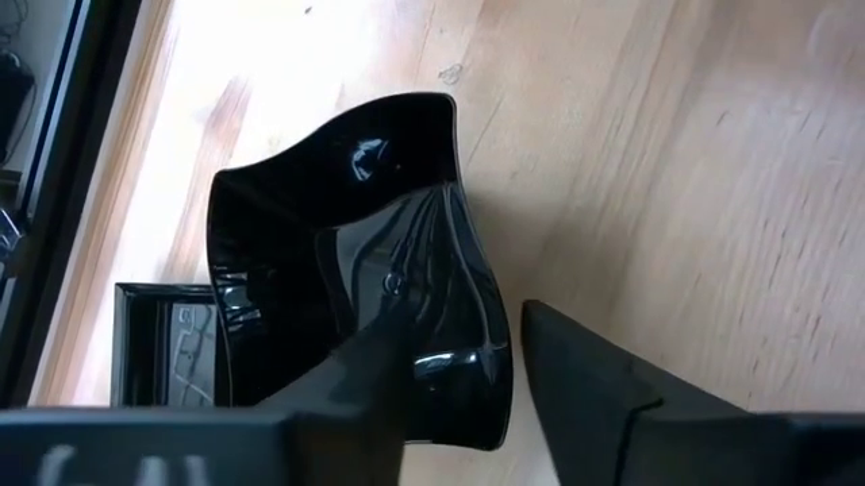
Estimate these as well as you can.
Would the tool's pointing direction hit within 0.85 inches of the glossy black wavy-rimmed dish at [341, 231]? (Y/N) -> N
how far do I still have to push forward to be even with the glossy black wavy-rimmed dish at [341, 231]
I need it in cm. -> 4.0 centimeters
